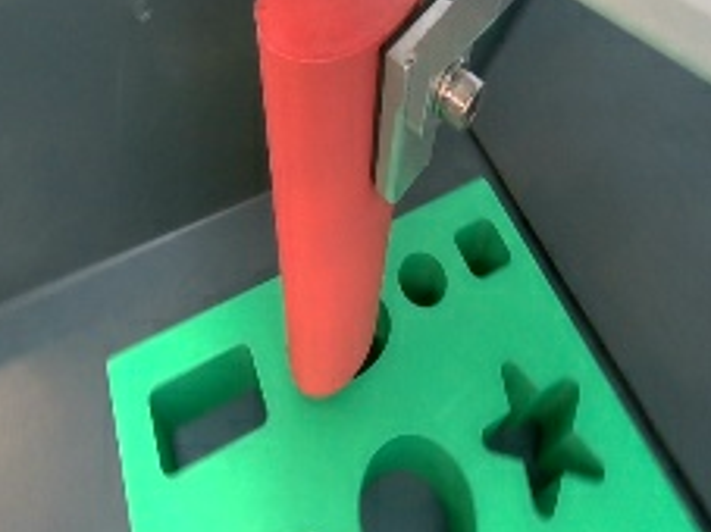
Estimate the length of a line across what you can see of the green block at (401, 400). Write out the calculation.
Real size ≈ 25.0 cm
Opposite edges: (114, 400), (618, 400)
Size in pixels = 618 - 114 = 504 px
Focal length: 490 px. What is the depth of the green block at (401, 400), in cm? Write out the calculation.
Distance = focal length × real size / size in pixels = 490 × 25.0 / 504 = 24.3 cm
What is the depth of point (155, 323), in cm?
31.2
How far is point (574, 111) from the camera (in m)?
0.327
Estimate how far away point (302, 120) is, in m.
0.117
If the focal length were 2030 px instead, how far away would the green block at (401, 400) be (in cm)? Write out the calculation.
Distance = focal length × real size / size in pixels = 2030 × 25.0 / 504 = 100.7 cm
